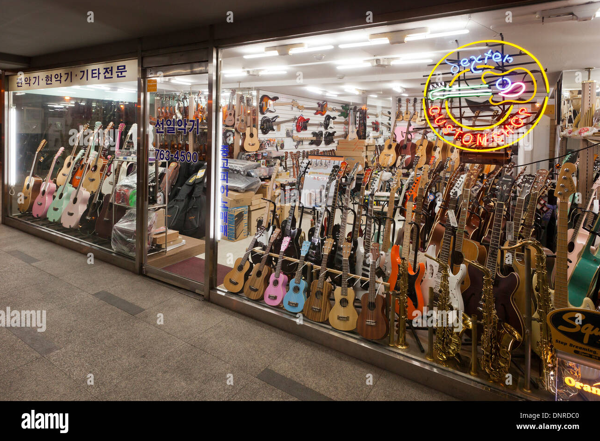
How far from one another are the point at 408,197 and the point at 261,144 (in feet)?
4.67

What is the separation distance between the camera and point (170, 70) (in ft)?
12.1

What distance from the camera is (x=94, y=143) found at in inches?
197

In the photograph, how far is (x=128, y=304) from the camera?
11.1ft

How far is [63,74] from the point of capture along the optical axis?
4786 millimetres

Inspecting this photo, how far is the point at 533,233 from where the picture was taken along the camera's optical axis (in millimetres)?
2396

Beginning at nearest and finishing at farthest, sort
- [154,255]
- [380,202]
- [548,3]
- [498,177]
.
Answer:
[548,3] < [498,177] < [380,202] < [154,255]

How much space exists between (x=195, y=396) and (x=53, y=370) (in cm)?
100

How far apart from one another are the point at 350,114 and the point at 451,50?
0.79 meters

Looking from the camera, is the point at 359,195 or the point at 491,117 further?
the point at 359,195

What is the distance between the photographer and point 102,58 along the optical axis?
4231mm

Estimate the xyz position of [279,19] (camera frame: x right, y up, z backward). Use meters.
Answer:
(-0.16, 1.55, -2.84)

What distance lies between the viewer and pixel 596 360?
4.51 feet

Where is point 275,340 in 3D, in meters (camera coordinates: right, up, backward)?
(-0.19, -0.93, -2.86)

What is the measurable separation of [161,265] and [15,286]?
53.1 inches

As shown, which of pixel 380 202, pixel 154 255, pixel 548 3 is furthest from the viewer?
pixel 154 255

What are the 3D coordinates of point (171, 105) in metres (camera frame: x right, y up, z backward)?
(-1.35, 1.21, -3.88)

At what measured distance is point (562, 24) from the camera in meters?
2.03

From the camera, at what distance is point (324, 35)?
274 centimetres

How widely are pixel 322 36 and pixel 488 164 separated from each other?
152 cm

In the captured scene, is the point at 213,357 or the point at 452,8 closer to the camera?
the point at 452,8

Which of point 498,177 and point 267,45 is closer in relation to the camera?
point 498,177
